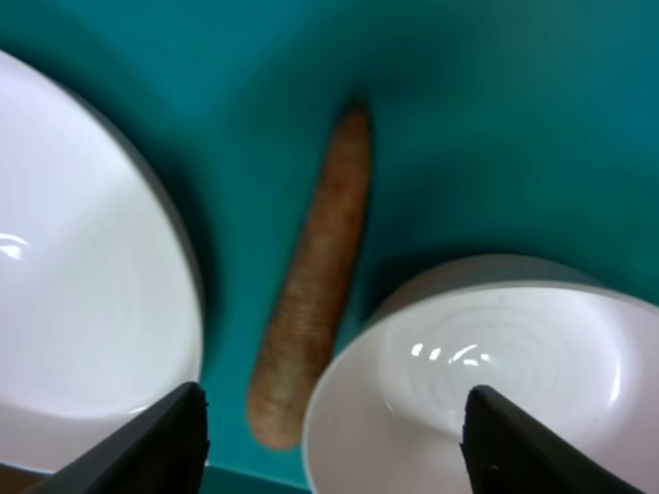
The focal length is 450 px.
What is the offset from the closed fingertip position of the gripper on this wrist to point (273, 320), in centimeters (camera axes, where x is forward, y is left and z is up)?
(5.8, 2.0, 0.9)

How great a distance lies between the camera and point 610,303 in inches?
5.67

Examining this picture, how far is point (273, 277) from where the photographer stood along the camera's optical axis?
0.169 metres

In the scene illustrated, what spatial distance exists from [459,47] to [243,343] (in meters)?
0.134

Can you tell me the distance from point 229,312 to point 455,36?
0.127m

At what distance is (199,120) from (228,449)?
0.486ft

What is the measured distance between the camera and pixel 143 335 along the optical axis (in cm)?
18.7

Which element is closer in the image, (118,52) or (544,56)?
(544,56)

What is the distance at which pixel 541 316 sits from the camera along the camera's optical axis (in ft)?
0.501

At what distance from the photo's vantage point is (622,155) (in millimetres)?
133

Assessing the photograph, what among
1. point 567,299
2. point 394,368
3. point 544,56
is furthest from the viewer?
point 394,368

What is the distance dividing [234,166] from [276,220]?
24 millimetres

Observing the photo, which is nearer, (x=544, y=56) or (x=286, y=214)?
(x=544, y=56)

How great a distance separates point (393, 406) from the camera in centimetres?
17.3

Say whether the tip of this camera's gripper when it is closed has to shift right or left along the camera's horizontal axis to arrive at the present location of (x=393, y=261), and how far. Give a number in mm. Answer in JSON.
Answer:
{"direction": "right", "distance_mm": 22}

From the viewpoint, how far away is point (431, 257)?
154 mm

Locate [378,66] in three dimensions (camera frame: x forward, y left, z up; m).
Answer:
(0.137, -0.015, 0.056)

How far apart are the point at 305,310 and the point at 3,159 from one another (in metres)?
0.130

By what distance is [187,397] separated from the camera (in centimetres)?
8.6

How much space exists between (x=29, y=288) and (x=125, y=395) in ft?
0.204

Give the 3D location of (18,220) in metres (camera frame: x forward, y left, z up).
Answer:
(0.178, 0.124, 0.011)

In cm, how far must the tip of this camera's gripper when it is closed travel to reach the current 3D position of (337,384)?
5.5

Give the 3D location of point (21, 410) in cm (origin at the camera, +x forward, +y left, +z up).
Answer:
(21.4, 14.8, -7.9)

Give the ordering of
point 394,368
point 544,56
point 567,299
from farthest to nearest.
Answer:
1. point 394,368
2. point 567,299
3. point 544,56

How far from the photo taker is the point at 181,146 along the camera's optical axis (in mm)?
158

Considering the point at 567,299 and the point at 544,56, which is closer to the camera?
the point at 544,56

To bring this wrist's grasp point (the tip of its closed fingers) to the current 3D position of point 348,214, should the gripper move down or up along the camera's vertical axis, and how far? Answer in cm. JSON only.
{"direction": "up", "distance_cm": 4.4}
